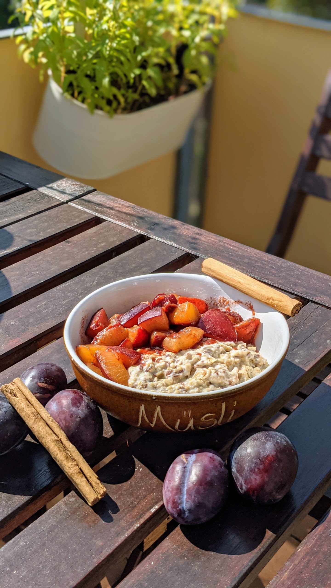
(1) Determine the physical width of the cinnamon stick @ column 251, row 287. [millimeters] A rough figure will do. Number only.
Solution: 12
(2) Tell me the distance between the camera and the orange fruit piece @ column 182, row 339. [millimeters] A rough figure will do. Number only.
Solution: 569
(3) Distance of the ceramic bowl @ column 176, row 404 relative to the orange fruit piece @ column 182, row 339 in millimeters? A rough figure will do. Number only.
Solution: 64
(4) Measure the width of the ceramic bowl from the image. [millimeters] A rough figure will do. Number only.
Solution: 141
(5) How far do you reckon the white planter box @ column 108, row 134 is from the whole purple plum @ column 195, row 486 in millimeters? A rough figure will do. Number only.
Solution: 859
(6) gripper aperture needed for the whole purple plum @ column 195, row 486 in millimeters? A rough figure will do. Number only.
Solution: 39
